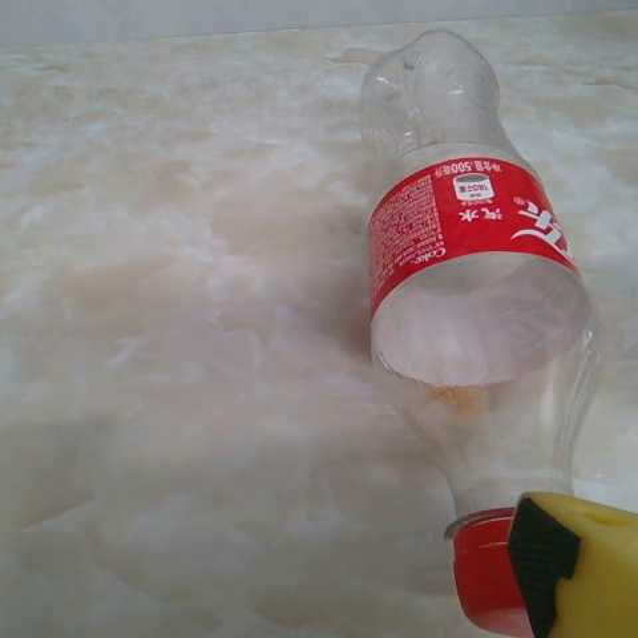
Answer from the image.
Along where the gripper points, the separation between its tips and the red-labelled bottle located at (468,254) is 65 millimetres.
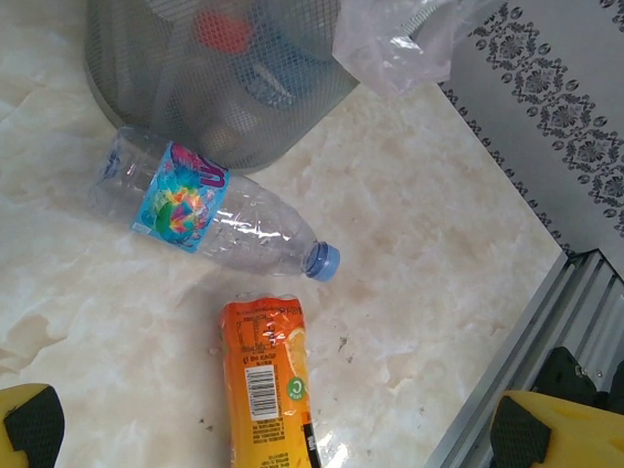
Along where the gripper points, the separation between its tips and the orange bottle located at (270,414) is 133 millimetres.
